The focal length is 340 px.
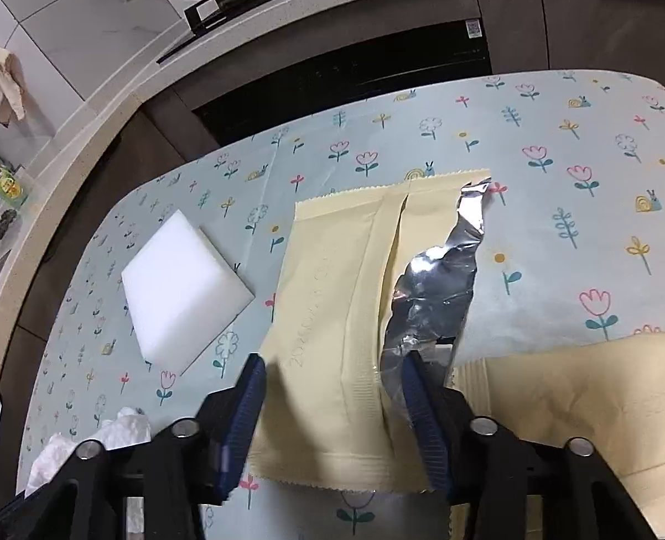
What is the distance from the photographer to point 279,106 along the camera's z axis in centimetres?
61.9

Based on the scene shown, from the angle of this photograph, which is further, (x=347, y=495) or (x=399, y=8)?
(x=399, y=8)

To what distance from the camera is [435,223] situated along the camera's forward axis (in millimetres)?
140

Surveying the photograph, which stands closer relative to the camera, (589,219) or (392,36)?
(589,219)

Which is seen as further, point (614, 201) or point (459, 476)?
point (614, 201)

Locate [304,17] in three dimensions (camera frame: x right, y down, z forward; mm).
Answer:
(-46, -415, 450)

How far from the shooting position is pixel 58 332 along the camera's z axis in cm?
30.7

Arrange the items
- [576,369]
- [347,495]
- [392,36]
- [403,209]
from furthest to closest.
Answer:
1. [392,36]
2. [403,209]
3. [347,495]
4. [576,369]

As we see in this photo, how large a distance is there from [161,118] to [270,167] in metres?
0.545

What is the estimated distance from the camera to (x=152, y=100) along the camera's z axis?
23.14 inches

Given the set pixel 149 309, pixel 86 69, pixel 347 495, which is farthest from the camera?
pixel 86 69

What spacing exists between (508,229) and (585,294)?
0.162ft

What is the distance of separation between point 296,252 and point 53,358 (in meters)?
0.336

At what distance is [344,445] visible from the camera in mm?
113

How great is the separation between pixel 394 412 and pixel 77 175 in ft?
1.962

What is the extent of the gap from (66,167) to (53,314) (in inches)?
10.25

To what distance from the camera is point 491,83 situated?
215mm

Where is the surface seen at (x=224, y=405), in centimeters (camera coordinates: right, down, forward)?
(-3.0, 3.8, 8.7)

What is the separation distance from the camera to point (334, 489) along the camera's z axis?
0.119m

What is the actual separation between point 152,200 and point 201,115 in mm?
391

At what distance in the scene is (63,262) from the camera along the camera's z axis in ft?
1.376

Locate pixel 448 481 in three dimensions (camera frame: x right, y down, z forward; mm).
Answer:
(26, 47, 63)

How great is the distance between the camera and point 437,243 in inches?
5.28
